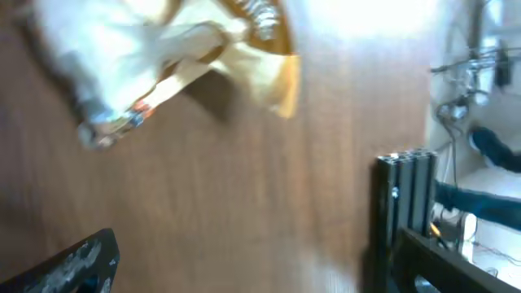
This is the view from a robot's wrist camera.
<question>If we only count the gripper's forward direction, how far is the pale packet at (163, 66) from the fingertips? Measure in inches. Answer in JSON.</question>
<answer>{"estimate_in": 4.8}</answer>
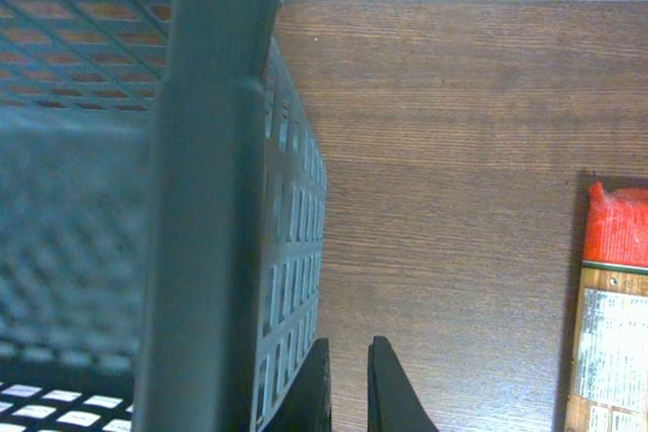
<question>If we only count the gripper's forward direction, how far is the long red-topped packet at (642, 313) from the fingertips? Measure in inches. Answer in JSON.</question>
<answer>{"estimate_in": 6.0}</answer>
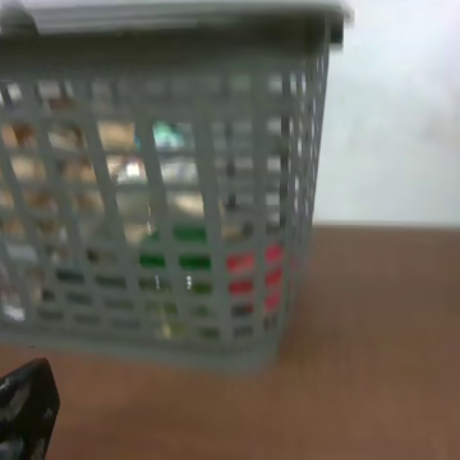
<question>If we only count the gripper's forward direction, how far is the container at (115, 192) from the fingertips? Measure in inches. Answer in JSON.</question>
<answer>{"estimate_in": 7.3}</answer>
